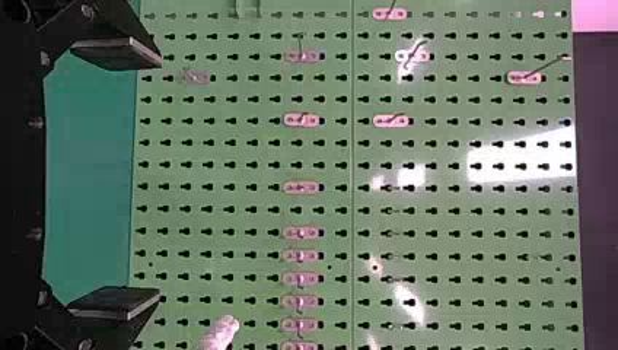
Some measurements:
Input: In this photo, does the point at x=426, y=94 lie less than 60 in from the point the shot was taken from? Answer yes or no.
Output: yes
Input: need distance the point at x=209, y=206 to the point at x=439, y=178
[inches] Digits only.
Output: 20.7
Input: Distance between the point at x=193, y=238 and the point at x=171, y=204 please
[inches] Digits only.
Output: 3.6
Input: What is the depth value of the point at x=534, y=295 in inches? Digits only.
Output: 26.7
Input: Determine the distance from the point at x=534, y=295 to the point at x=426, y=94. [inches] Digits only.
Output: 19.7
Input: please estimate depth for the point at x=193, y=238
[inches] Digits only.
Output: 27.6
